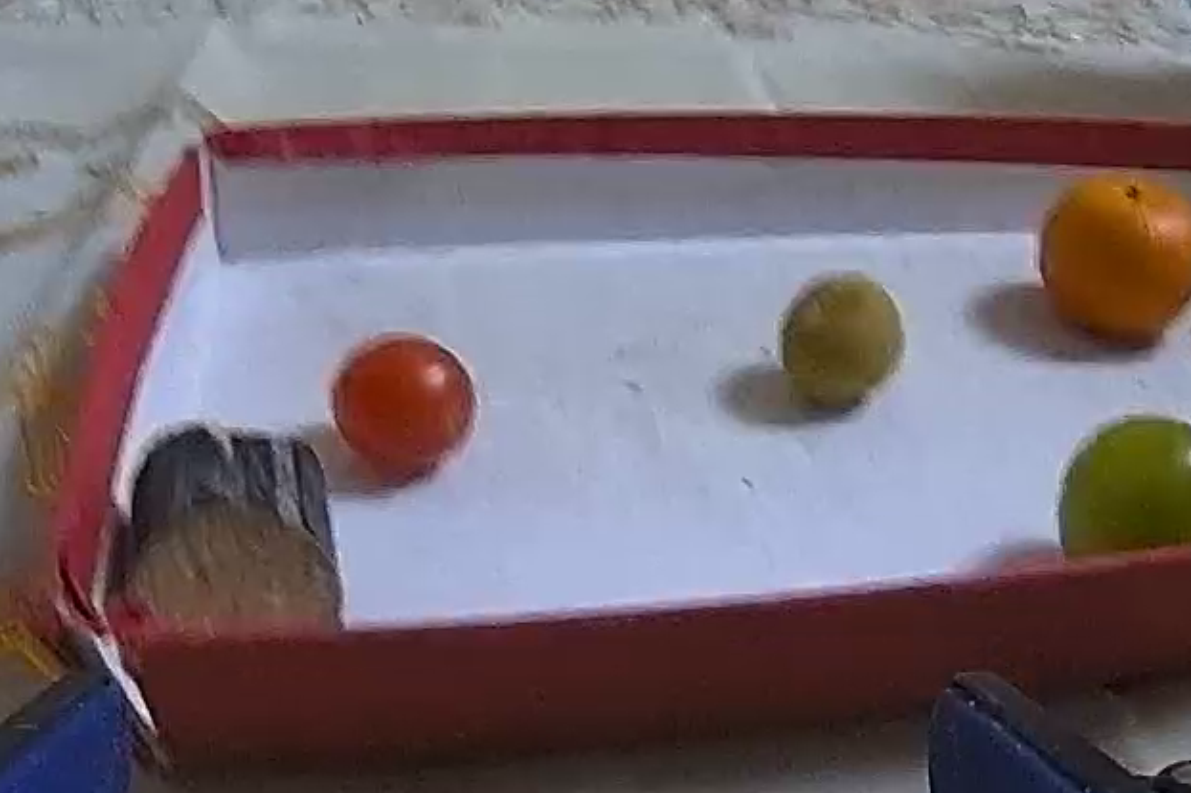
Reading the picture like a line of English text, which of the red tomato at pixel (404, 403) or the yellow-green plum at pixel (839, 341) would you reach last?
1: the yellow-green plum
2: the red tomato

1

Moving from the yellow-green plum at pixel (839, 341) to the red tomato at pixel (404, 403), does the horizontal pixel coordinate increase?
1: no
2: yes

1

